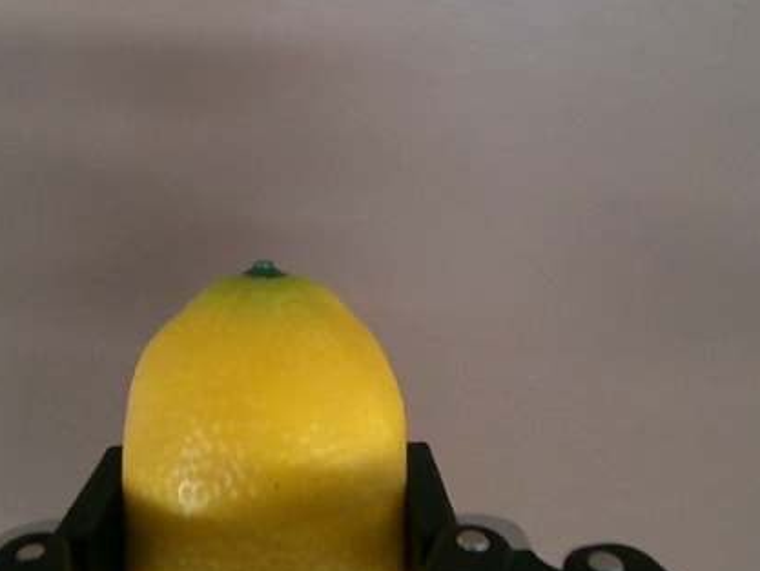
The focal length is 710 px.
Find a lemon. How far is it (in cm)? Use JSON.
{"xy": [267, 425], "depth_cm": 12.7}
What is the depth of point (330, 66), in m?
0.340
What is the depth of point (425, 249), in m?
0.363
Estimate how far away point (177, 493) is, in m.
0.126
